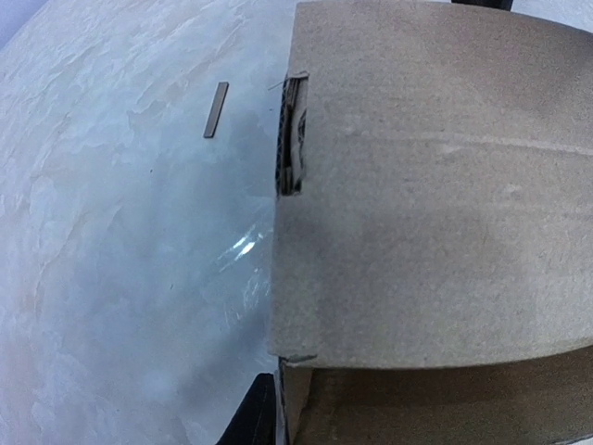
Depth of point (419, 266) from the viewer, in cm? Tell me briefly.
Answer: Seen from the camera, point (419, 266) lies at a depth of 6.1 centimetres.
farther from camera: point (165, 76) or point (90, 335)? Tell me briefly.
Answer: Of point (165, 76) and point (90, 335), the camera is farther from point (165, 76).
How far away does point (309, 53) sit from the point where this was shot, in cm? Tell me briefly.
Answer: In camera coordinates, point (309, 53) has a depth of 7.4 centimetres.
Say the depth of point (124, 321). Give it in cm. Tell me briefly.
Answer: Relative to the camera, point (124, 321) sits at a depth of 11.5 centimetres.
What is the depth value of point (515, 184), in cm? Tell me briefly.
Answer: Relative to the camera, point (515, 184) sits at a depth of 6.0 centimetres.
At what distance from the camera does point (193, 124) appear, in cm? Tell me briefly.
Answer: In this image, the depth of point (193, 124) is roughly 13.6 centimetres.
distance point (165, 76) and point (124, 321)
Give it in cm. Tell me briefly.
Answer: Point (165, 76) and point (124, 321) sit about 12.0 centimetres from each other.
